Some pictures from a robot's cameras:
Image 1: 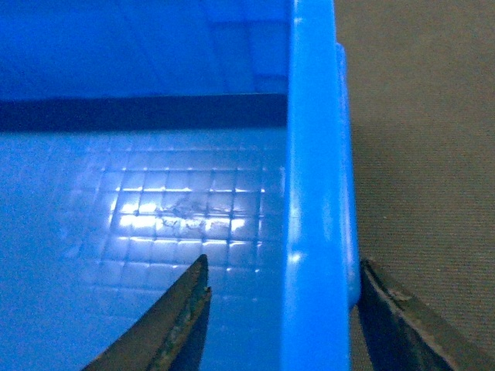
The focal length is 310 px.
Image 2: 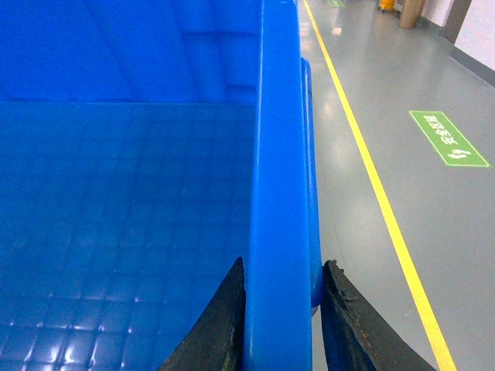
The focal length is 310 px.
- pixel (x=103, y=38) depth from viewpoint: 0.232m
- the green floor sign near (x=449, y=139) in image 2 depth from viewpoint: 2.052m
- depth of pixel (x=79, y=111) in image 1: 0.332m
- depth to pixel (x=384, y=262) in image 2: 1.327m
